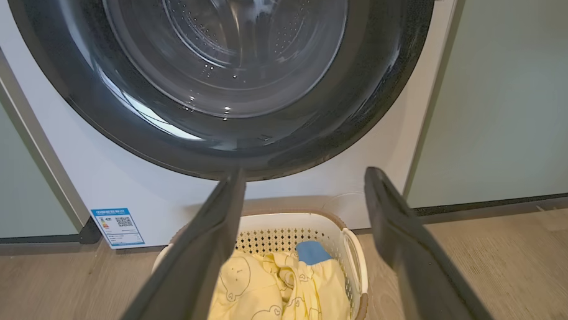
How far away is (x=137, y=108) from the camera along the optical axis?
16.90 inches

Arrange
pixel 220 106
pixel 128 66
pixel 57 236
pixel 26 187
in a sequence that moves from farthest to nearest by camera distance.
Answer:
pixel 57 236 > pixel 26 187 > pixel 220 106 > pixel 128 66

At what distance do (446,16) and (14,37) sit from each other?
1.831 ft

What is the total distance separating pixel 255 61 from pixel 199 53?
0.078m

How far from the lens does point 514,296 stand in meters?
0.565

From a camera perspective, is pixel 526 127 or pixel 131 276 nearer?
pixel 526 127

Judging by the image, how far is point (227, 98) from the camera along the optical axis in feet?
1.538

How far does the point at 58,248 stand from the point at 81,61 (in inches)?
20.71

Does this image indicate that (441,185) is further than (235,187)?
Yes

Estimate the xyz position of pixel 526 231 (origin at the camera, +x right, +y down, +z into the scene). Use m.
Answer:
(0.571, 0.171, 0.682)

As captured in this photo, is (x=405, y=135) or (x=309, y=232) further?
(x=309, y=232)

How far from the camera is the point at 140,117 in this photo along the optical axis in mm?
435

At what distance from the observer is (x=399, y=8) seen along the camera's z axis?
1.105 feet

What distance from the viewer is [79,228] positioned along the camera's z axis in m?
0.629

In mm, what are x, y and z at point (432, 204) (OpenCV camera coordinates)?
(314, 95, 634)

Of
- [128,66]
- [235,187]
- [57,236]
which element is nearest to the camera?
[235,187]

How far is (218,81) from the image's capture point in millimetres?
455

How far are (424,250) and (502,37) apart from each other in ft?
1.601

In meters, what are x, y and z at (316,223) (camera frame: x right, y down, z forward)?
(0.059, 0.114, 0.563)

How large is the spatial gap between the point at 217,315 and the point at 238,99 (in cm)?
35.4

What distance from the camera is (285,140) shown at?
17.91 inches

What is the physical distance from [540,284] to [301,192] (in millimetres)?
515

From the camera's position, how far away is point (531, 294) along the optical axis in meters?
0.565
